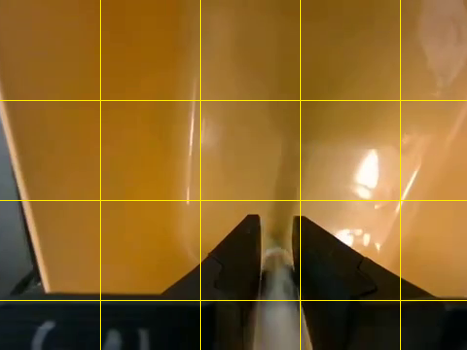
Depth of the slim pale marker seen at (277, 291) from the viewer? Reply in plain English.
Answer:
I'd say 3.7 inches.
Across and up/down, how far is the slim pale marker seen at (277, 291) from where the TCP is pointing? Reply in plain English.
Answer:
Slide 0.1 inches left and 0.3 inches down.
